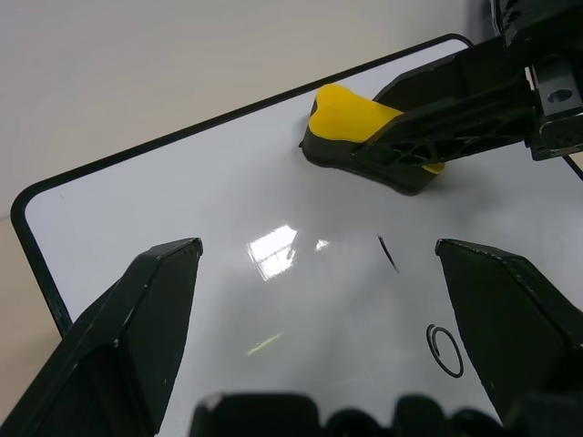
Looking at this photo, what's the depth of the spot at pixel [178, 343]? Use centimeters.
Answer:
8.3 centimeters.
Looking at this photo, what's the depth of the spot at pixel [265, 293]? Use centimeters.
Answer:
15.1 centimeters.
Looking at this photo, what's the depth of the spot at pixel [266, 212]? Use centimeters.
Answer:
16.8 centimeters.
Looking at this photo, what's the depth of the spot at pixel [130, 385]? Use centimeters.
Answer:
6.3 centimeters.
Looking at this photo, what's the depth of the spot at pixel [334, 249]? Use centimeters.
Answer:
16.7 centimeters.
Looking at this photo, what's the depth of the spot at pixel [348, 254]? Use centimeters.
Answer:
16.7 centimeters.
